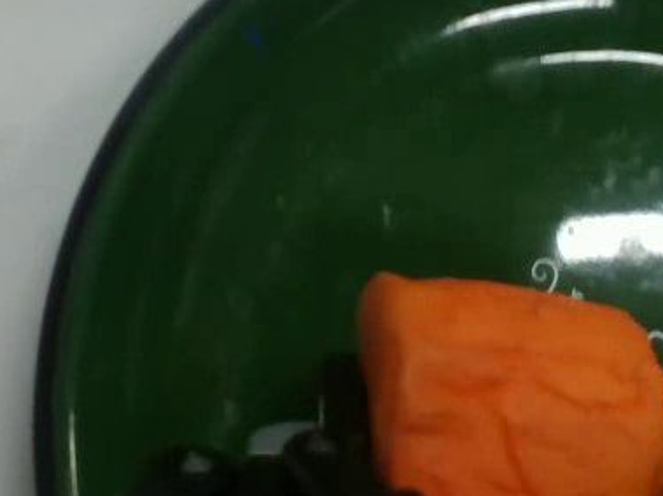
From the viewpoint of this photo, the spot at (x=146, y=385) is 21 centimeters away.
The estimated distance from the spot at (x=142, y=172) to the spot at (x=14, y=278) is 4 centimeters.
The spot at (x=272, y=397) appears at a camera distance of 22 centimeters.
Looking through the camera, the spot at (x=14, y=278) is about 23 centimeters away.
